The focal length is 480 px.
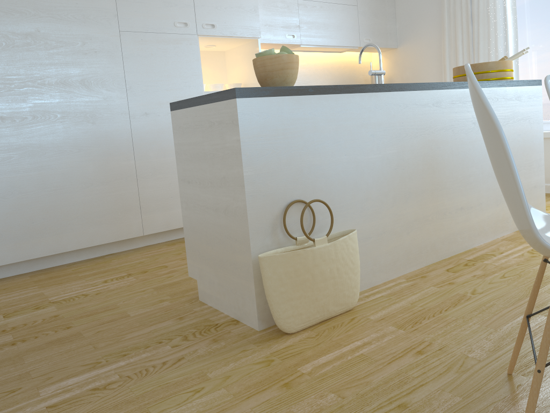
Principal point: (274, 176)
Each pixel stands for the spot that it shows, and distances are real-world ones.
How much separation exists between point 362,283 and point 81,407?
127cm

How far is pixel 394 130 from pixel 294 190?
674 mm

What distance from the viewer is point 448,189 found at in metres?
2.59

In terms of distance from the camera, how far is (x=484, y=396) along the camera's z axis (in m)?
1.32

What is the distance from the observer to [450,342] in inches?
64.6

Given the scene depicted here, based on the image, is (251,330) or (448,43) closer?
(251,330)

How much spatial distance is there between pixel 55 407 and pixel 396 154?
5.72 ft

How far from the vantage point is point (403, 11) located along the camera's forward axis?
5.20m

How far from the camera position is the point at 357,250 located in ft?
6.64

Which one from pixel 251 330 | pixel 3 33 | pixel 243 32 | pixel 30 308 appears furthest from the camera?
pixel 243 32

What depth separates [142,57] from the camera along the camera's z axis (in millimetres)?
3405

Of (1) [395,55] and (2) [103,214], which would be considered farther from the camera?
(1) [395,55]

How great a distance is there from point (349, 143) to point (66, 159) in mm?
1970

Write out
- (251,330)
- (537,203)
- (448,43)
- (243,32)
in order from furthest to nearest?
(448,43) → (243,32) → (537,203) → (251,330)

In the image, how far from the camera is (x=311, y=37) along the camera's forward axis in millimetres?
4581

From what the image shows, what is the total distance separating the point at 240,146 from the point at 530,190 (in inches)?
89.0

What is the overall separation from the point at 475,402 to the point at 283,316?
715mm

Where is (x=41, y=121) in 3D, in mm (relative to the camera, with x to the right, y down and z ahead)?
(-1490, -348, 3028)

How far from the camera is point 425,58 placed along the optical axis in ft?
16.6

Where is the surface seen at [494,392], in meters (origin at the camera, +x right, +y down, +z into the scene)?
(0.61, 0.60, 1.33)

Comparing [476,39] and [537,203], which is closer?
[537,203]

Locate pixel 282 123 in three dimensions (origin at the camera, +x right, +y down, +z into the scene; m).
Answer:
(0.03, -0.21, 1.91)

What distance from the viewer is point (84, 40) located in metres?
3.17
